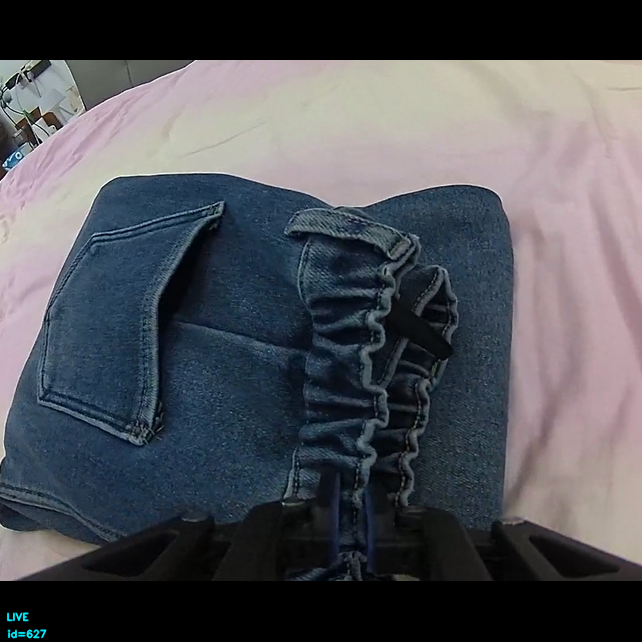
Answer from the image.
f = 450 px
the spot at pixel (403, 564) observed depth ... 8.5 centimeters
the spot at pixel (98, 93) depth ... 121.2 centimeters
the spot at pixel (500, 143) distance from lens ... 32.3 centimeters
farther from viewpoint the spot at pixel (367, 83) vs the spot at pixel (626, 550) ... the spot at pixel (367, 83)
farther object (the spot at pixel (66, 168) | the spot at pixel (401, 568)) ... the spot at pixel (66, 168)
